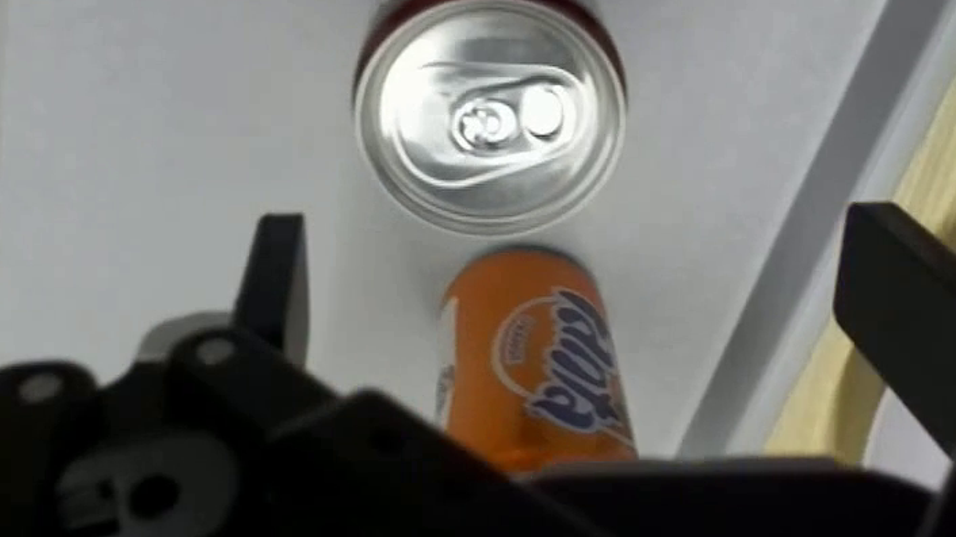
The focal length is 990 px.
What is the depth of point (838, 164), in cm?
30.3
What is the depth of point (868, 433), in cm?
34.1
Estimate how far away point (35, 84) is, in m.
0.320
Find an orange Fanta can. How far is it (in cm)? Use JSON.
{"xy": [532, 402], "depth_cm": 26.1}
